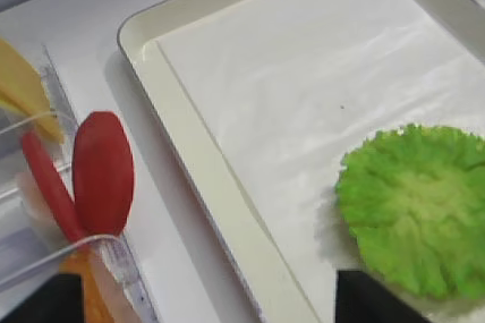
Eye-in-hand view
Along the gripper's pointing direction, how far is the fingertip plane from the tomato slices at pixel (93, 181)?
0.225 m in the pointing direction.
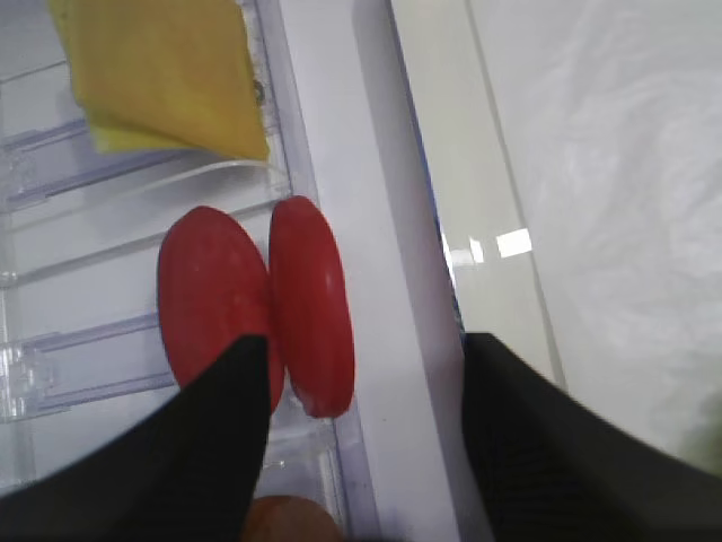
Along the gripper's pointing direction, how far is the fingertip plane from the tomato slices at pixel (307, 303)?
0.060 m in the pointing direction.
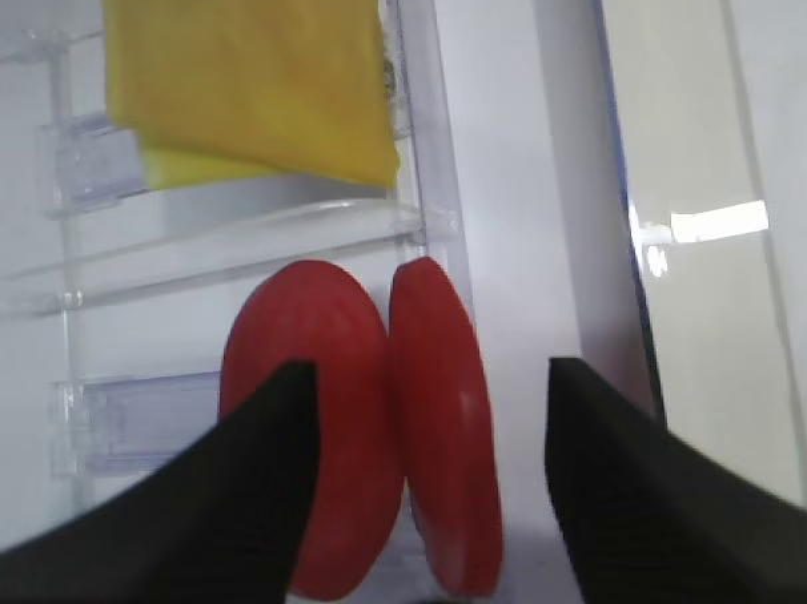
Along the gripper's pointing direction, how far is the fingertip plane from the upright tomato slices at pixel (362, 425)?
0.051 m in the pointing direction.
